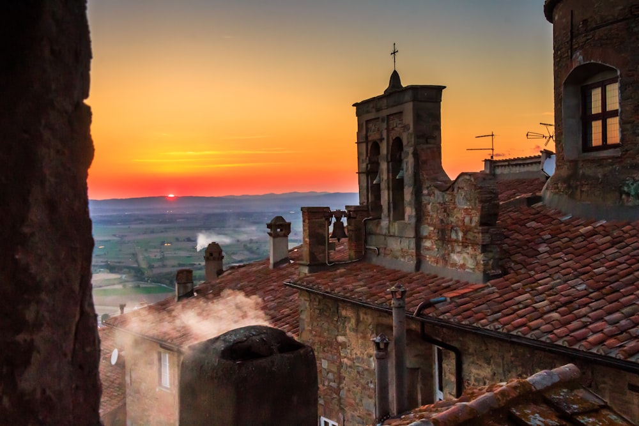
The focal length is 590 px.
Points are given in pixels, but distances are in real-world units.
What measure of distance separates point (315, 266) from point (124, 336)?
10.0 metres

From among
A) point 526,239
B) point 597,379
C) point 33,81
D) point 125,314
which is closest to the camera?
point 33,81

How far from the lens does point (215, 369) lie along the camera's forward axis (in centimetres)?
246

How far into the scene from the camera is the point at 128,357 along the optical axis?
19.8 meters

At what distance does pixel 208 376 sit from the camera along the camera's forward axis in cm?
247

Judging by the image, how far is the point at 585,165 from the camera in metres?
10.2

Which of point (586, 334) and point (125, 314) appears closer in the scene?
point (586, 334)

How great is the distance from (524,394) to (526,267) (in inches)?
192

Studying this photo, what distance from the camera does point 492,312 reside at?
25.9 feet

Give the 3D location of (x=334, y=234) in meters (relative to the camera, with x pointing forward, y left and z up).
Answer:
(12.99, -0.33, -0.48)

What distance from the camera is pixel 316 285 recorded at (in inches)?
454

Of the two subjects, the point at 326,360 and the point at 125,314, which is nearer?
the point at 326,360

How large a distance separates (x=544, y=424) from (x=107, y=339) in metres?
22.2

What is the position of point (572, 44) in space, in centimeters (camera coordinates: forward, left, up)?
(1024, -442, 294)

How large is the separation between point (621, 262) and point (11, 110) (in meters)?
7.97

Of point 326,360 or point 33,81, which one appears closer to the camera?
point 33,81

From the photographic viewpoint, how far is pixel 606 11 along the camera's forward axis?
9383 mm

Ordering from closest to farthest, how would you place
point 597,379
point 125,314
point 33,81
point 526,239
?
1. point 33,81
2. point 597,379
3. point 526,239
4. point 125,314

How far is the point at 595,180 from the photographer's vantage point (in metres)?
9.77

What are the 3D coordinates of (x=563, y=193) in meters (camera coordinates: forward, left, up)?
(10.46, -4.34, 0.34)

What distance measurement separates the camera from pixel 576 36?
10180 millimetres

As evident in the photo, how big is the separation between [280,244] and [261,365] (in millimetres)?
16942

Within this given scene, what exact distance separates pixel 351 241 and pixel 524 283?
4.85 m
